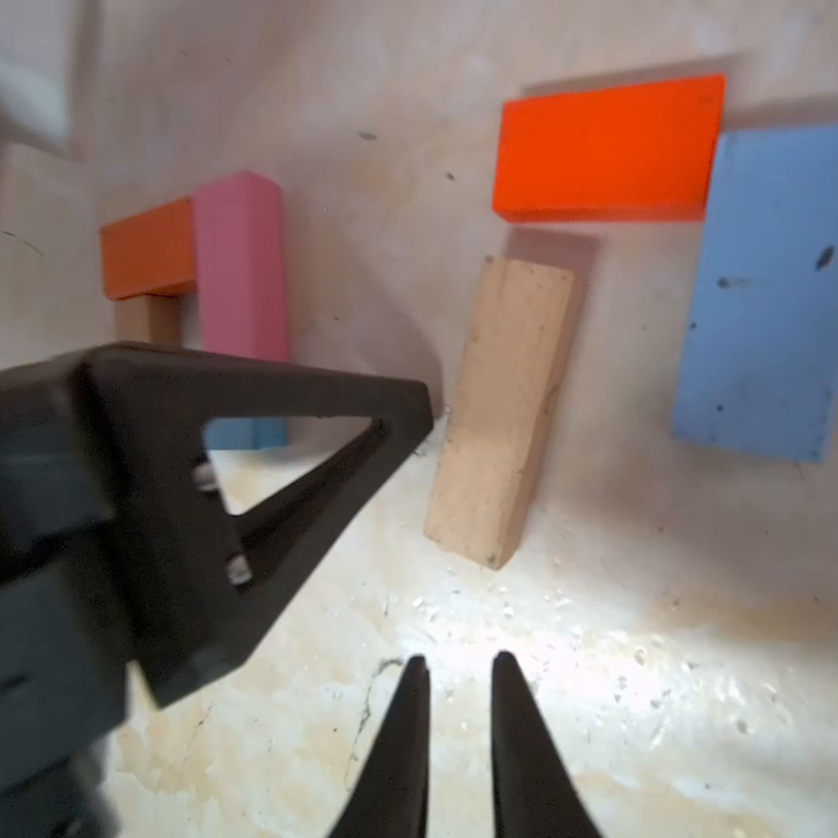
Prompt: whats the distance to the light blue block at column 783, row 295 from the gripper fingers
(in inches) Roughly is fine. Spell it out.
Response: Four inches

Prompt: What is the forward (approach-axis) distance from the jaw tips to the pink block at column 241, row 271 (inches)? Roughly is fine. Spell it out.
Response: Four inches

Prompt: Which side of the fingers is the pink block at column 241, row 271 on, and how far over (inches)? Roughly is fine. Spell it out.
Response: Three inches to the left

Prompt: The gripper should point straight at the orange block at column 610, row 150. How far must it move in each in-plane direction (inches)? Roughly is fine. Spell it out.
Response: One inch to the right, four inches up

Prompt: From the hand camera, give the pink block at column 241, row 271's vertical offset from the gripper centerline. (in inches) Roughly is fine. Spell it out.
Response: Two inches up

